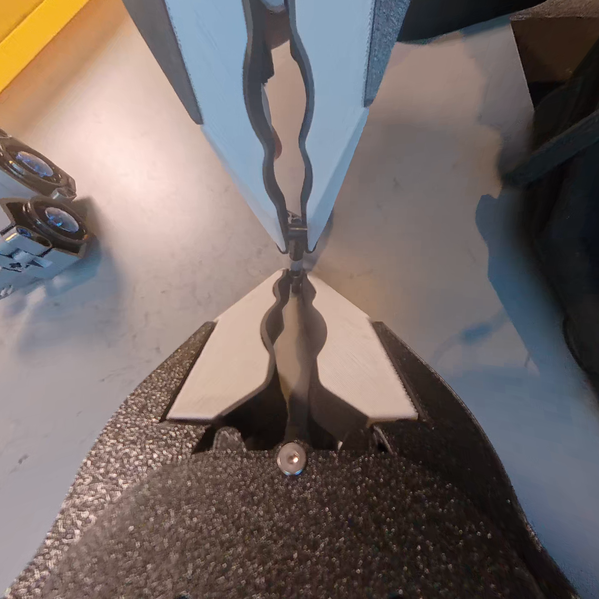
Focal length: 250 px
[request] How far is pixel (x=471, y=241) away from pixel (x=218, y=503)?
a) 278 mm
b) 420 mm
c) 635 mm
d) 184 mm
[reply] d
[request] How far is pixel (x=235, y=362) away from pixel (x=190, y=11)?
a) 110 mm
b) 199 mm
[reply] a
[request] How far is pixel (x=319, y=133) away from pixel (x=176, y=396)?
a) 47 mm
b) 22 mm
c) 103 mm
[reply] c
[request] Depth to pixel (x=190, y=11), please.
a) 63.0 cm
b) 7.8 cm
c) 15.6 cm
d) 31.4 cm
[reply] b
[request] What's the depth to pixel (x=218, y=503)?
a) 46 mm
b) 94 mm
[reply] a
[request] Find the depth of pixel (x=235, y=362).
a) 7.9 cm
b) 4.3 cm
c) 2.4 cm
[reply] a
